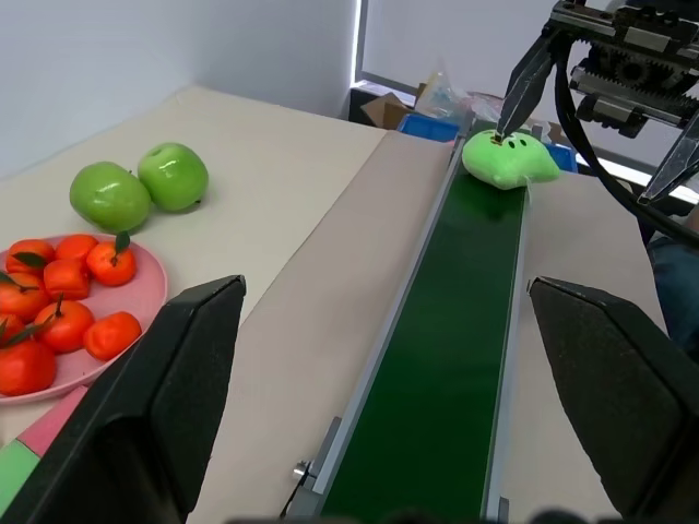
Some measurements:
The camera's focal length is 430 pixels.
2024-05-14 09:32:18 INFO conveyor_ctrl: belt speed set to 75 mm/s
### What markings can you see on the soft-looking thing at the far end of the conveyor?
Small dark spots

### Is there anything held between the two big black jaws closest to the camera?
No, nothing

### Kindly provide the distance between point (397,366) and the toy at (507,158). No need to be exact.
~273 mm

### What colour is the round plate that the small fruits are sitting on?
The plate is pink.

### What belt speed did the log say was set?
The belt speed was set to 75 mm/s.

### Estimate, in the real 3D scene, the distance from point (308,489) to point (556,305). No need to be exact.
Straight line: 182 mm.

